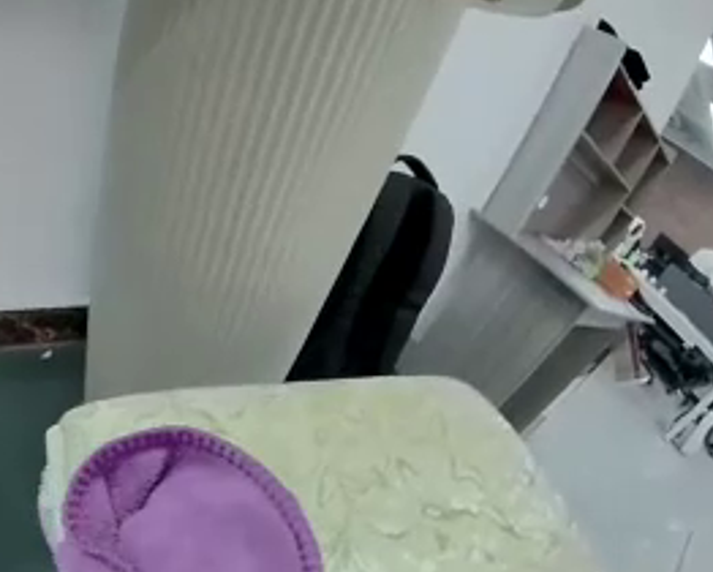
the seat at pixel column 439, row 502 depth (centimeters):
21.6
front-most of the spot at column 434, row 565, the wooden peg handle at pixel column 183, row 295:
wooden peg handle not visible
